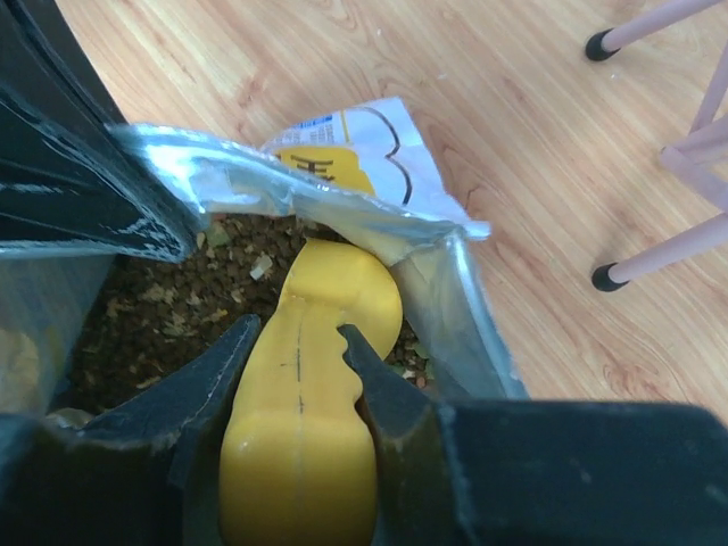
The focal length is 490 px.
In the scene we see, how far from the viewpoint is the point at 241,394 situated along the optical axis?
0.084 m

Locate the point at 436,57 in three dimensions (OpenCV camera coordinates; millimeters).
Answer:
(57, -173, 396)

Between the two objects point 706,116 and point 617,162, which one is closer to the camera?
point 706,116

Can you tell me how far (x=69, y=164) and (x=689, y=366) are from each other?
421 mm

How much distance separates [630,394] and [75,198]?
398 mm

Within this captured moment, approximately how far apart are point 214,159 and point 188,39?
365 mm

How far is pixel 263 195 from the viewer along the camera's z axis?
0.139 metres

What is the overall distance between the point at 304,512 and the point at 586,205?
375 mm

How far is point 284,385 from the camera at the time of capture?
0.277 feet

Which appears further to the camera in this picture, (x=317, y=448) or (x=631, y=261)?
(x=631, y=261)

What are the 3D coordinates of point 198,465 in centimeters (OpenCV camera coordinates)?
(-2.4, 2.8, 6.8)

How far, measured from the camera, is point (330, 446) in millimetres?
69

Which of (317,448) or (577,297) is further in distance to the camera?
(577,297)

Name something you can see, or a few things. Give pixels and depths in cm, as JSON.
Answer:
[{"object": "pet food", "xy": [159, 313], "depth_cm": 28.7}, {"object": "yellow scoop", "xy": [324, 364], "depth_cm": 9.9}]

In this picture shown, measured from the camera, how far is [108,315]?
0.913 feet

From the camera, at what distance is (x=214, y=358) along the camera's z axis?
10.8 cm

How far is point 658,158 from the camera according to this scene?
38.0cm

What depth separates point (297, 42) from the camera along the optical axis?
40.8 centimetres
